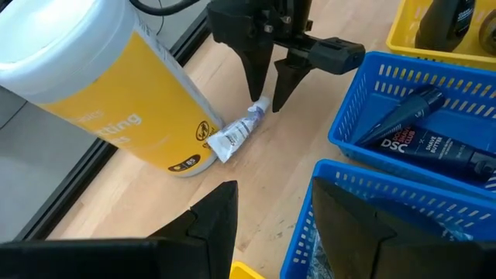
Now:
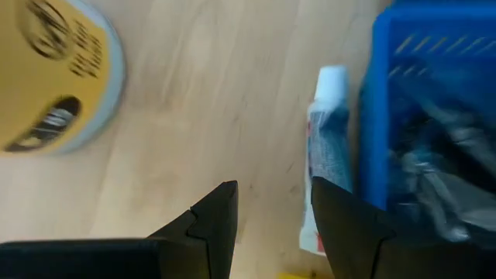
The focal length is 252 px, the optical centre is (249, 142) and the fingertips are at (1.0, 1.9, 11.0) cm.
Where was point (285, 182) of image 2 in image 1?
[277, 228]
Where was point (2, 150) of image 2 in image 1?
[167, 168]
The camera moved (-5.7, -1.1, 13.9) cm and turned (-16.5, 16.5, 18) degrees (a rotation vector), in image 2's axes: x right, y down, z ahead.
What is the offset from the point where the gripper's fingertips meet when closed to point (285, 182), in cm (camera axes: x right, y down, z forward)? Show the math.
Match in image 1: (277, 228)
Lens distortion: small
Without the rotation = (277, 228) rotated by (16.5, -16.5, -18) degrees = (218, 152)
Shift in x = 218 - 285 = -67 px
Pixels from centre = 218 - 249 = -31 px
Depth = (focal length * move right - pixels from centre * move ahead) / shift = (252 * (-5.7) - (-31) * 13.9) / (-67) = (-1436.4 - (-430.9)) / (-67) = -1005.5 / (-67) = 15.0 cm
Right of the camera = (x - centre x) * depth / focal length = (285 - 249) * 15.0 / 252 = 2.1 cm
Down from the camera = (y - centre y) * depth / focal length = (182 - 142) * 15.0 / 252 = 2.4 cm
Offset = (right, down, depth) - fingertips = (2.1, 2.4, 15.0) - (1.0, 1.9, 11.0) = (1.1, 0.5, 4.0) cm
Would the fingertips close on that exact spot? no
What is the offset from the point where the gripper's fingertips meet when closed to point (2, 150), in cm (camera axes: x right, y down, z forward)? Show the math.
Match in image 1: (167, 168)
Lens distortion: small
Without the rotation = (167, 168) rotated by (16.5, -16.5, -18) degrees = (80, 134)
Shift in x = 80 - 2 = 78 px
Pixels from centre = 80 - 249 = -169 px
Depth = (focal length * move right - pixels from centre * move ahead) / shift = (252 * (-5.7) - (-169) * 13.9) / 78 = (-1436.4 - (-2349.1)) / 78 = 912.7 / 78 = 11.7 cm
Right of the camera = (x - centre x) * depth / focal length = (2 - 249) * 11.7 / 252 = -11.5 cm
Down from the camera = (y - centre y) * depth / focal length = (150 - 142) * 11.7 / 252 = 0.4 cm
Offset = (right, down, depth) - fingertips = (-11.5, 0.4, 11.7) - (1.0, 1.9, 11.0) = (-12.5, -1.5, 0.7) cm
Would the fingertips close on that exact spot? no
